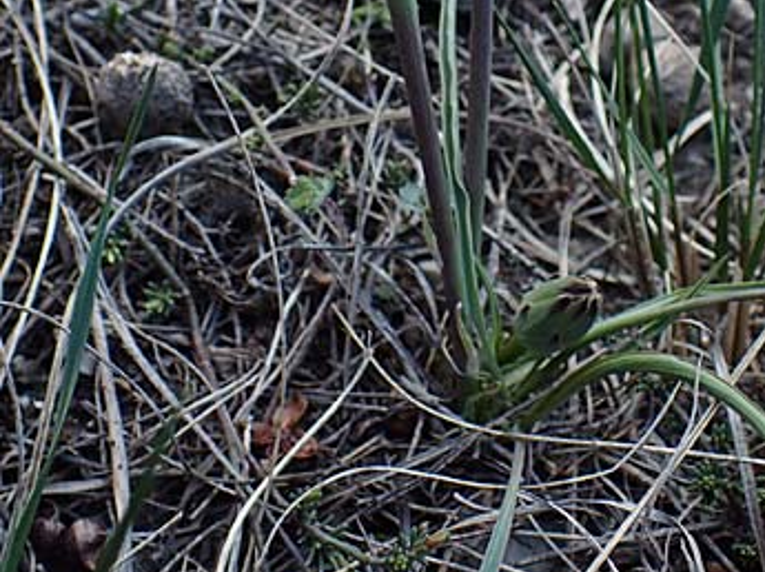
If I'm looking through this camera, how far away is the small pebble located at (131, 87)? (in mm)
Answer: 309
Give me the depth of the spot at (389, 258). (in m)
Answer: 0.307
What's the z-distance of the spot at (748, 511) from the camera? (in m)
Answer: 0.276
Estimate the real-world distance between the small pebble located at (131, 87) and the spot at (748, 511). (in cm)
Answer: 10.3
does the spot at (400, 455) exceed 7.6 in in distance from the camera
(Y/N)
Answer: Y
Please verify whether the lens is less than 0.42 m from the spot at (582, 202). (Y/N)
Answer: Y
